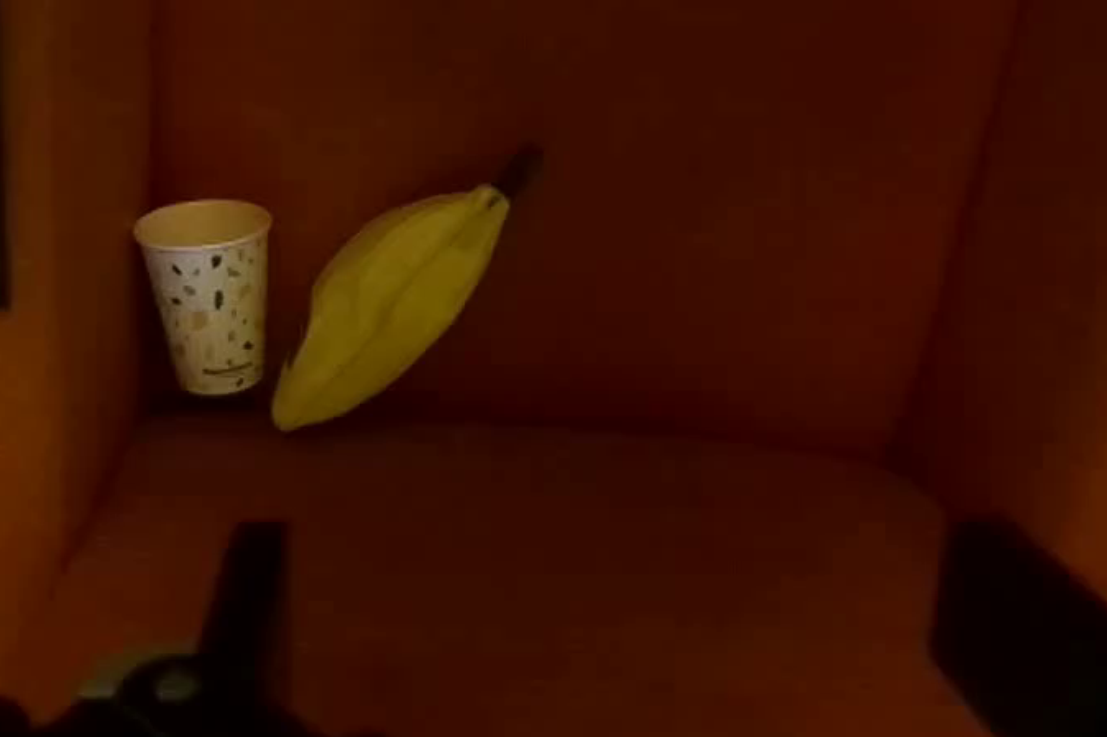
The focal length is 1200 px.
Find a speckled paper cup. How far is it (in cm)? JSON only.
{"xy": [212, 304], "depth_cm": 77.1}
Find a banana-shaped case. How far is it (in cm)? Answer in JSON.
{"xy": [391, 309], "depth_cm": 77.1}
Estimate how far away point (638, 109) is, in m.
0.793
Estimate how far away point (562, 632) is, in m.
0.680
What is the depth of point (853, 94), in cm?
78.7
